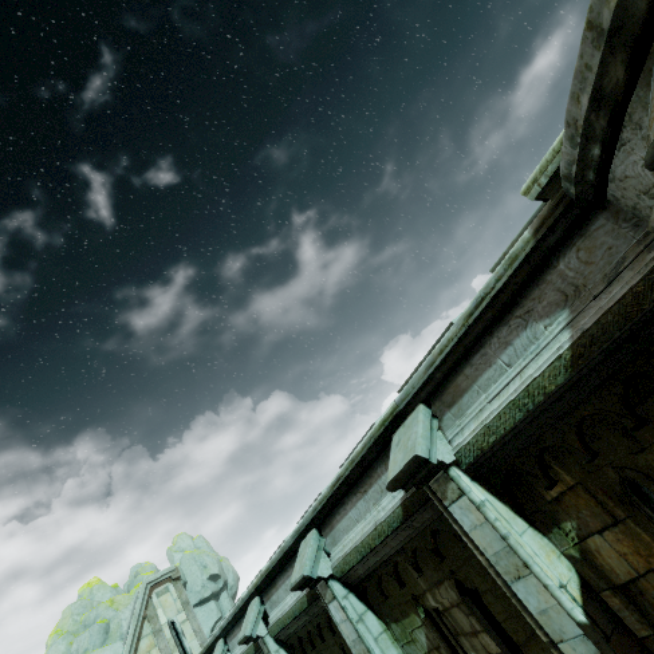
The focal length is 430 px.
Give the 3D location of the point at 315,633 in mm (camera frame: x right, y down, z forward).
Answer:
(-227, 6097, 8257)

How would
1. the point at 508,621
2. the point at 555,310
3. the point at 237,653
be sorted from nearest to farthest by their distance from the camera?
the point at 555,310 → the point at 508,621 → the point at 237,653

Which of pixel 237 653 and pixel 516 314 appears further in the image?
pixel 237 653

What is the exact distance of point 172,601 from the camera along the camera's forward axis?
51.3 feet

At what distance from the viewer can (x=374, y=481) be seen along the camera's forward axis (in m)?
6.12

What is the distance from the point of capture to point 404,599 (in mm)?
6191

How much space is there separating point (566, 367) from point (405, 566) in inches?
157

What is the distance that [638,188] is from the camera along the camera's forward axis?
3.05 m

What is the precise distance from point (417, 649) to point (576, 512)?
12.1 ft

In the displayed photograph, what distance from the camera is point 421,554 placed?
582cm

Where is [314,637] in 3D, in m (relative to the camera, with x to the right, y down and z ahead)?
(-0.26, 6.22, 8.31)

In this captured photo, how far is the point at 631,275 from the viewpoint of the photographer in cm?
343

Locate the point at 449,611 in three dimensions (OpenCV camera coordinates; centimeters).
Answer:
(164, 383, 564)

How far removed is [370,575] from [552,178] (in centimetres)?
607

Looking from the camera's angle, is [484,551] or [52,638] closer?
[484,551]

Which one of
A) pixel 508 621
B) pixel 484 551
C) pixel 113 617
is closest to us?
pixel 484 551

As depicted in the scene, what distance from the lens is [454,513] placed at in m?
4.79

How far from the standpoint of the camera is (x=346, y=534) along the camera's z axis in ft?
22.3

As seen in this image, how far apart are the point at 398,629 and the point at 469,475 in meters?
3.44

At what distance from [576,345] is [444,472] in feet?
6.60

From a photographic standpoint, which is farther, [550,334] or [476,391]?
[476,391]

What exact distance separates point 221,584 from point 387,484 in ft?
161

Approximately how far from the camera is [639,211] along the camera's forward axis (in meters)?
3.32
